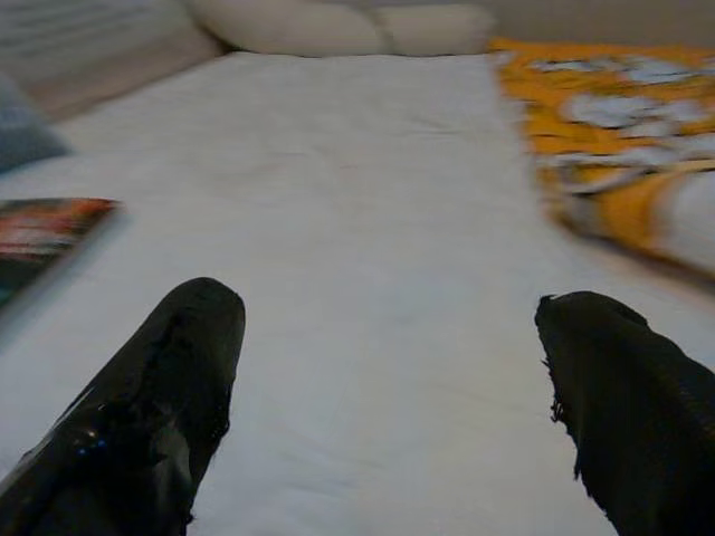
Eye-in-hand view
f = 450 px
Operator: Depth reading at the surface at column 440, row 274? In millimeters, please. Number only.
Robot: 389
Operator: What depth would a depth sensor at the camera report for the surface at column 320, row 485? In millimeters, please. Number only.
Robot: 253
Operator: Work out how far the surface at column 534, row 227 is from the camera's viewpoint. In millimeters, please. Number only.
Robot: 440
